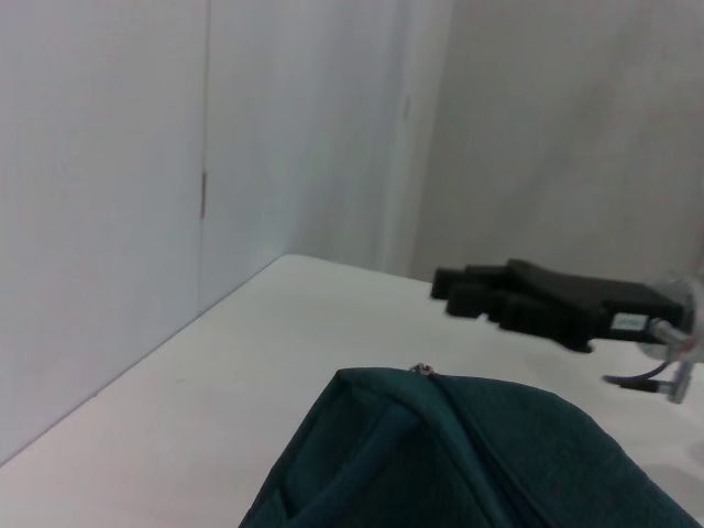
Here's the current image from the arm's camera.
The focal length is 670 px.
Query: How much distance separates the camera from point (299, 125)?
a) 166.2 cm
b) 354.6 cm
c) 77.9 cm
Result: c
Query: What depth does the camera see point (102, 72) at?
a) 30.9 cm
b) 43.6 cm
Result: b
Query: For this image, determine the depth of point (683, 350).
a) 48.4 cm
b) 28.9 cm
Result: a
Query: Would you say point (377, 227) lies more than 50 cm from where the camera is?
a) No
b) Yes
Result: b
